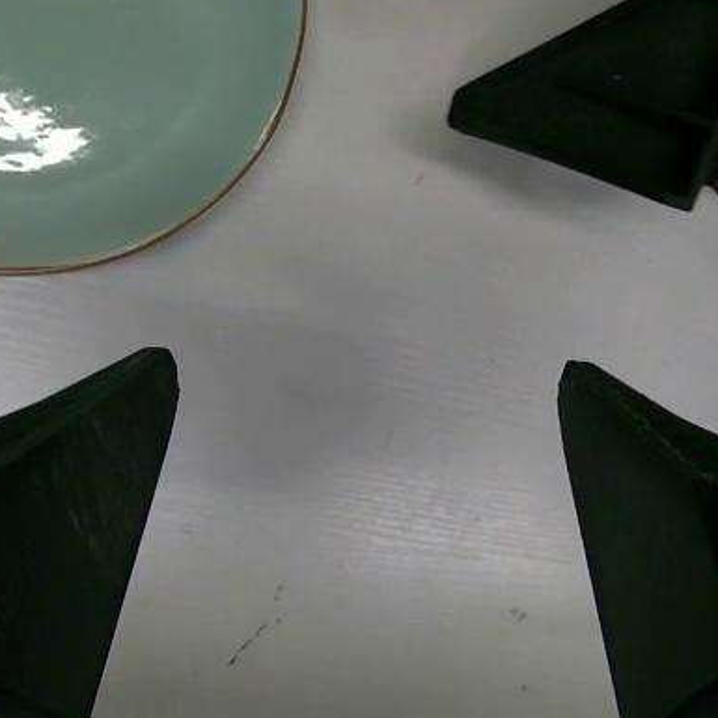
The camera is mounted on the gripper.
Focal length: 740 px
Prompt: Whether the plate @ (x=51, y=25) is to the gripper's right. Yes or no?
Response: no

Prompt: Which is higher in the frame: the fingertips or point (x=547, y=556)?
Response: In the frame, the fingertips appear higher than point (x=547, y=556).

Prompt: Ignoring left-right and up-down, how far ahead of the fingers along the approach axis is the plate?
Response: Still 5.7 inches.

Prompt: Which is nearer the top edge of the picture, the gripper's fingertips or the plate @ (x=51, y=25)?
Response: The plate @ (x=51, y=25) is closer to the top edge than the gripper's fingertips.

